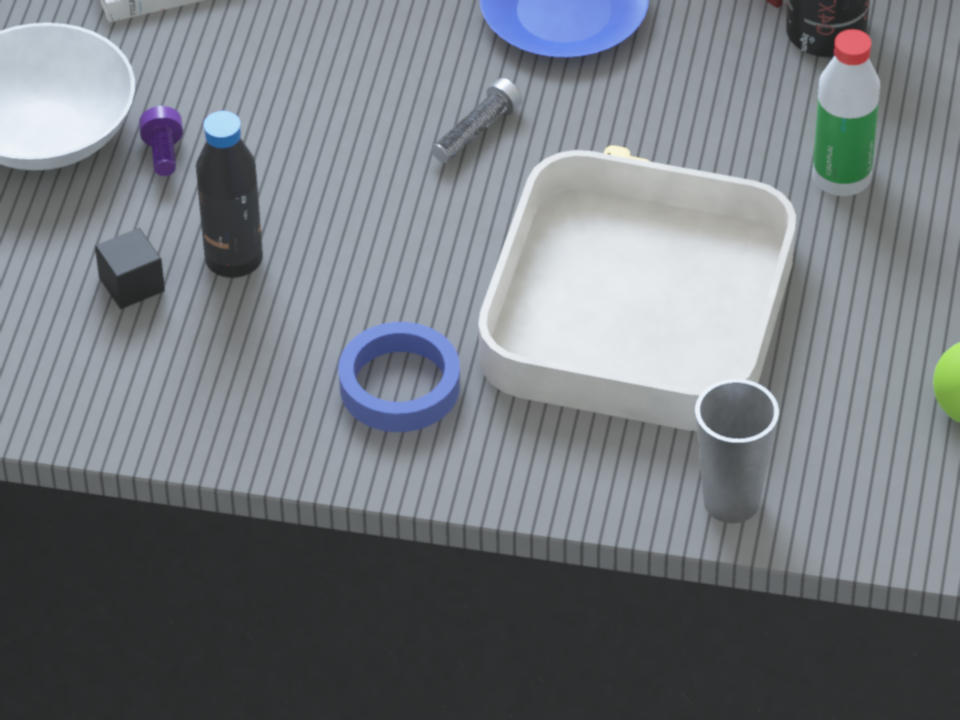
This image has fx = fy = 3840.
The picture puts the bolt near column 479, row 119 at a depth of 3.37 m.
From where the picture was taken, the bottle near column 846, row 118 is about 3.27 m away.
The segment joining the bottle near column 846, row 118 and the bolt near column 479, row 119 has a length of 0.33 m.
Along the camera's viewing axis, point column 587, row 281 is 3.27 m out.
Point column 761, row 390 is at a depth of 3.04 m.
